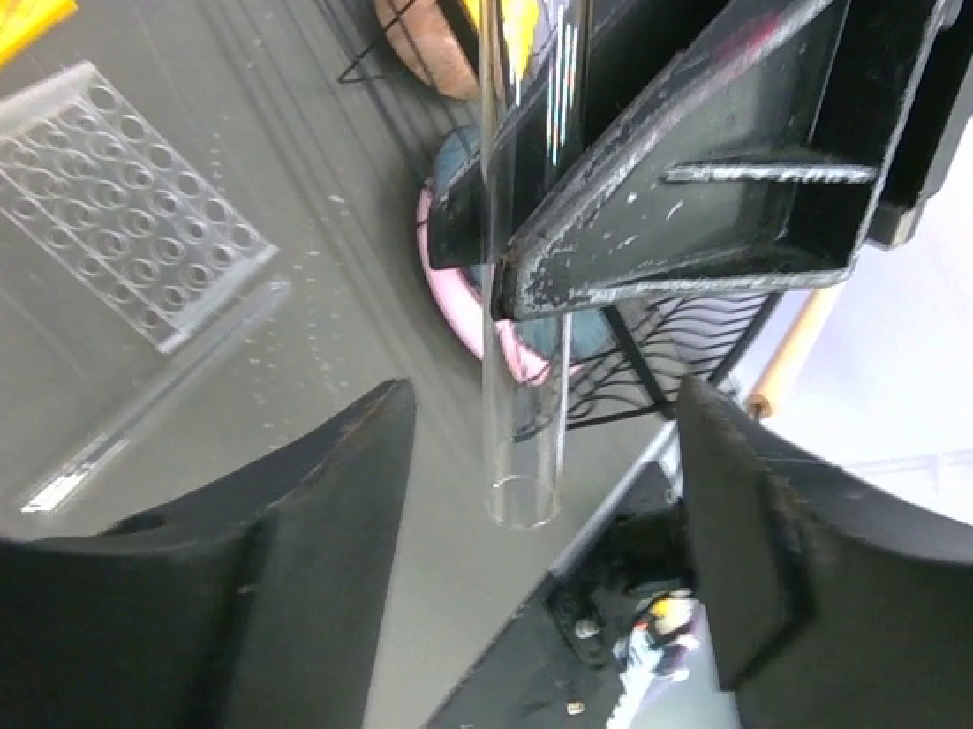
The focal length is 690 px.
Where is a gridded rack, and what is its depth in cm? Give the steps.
Pixel: (113, 200)
Endpoints: (51, 255), (164, 141)
Size in the image = √((164 − 51)² + (255 − 141)²) = 161 px
True size ≈ 8.3 cm
Depth = focal length × true size ÷ size in the image = 690 × 8.3 ÷ 161 = 35.6 cm
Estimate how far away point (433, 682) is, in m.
0.415
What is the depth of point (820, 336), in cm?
71.7
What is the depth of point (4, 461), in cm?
29.9
